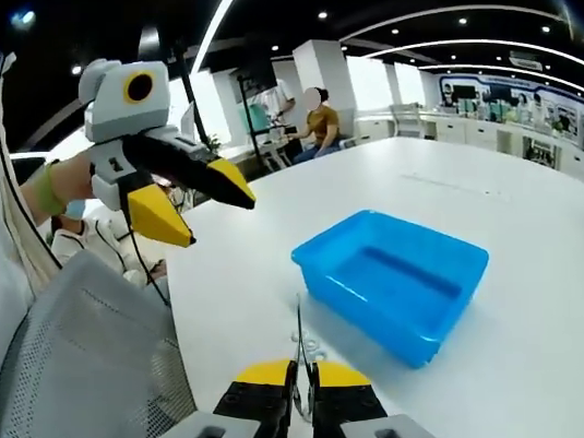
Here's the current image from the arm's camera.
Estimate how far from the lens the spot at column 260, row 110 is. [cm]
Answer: 179.9 centimetres
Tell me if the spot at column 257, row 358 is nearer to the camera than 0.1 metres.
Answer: No
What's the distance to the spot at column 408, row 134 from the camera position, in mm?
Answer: 2519 millimetres
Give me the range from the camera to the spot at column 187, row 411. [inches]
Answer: 5.9 inches
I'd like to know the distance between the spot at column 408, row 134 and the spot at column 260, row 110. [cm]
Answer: 187.1 centimetres
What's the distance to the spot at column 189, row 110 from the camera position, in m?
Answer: 0.747 metres
